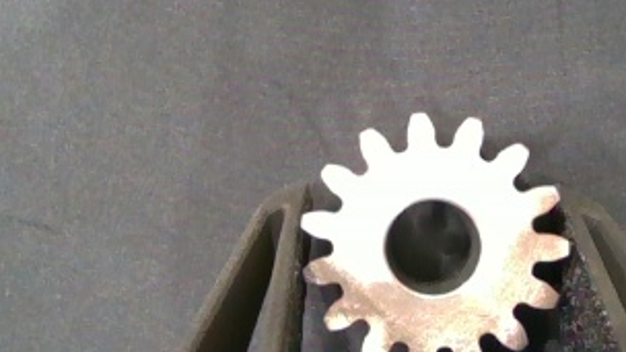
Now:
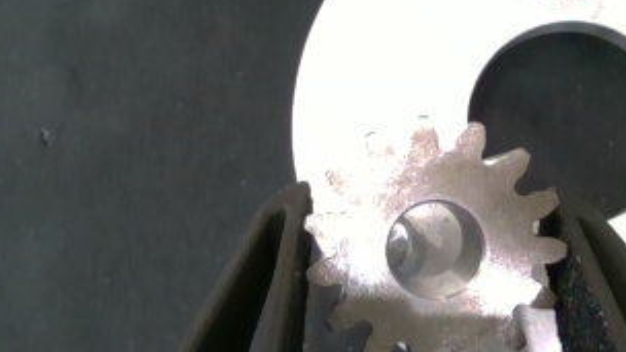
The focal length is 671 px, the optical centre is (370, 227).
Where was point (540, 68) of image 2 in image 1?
out of view
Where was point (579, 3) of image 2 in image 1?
out of view
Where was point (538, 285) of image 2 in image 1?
on the gripper
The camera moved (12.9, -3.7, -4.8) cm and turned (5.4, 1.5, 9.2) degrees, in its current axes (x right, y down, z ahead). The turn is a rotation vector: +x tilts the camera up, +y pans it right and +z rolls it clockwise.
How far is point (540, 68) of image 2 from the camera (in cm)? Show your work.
In image 1: out of view, so can't triangulate
Depth by eye: about 17.2 cm
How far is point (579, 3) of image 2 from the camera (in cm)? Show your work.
In image 1: out of view, so can't triangulate
Depth by eye: about 16.4 cm
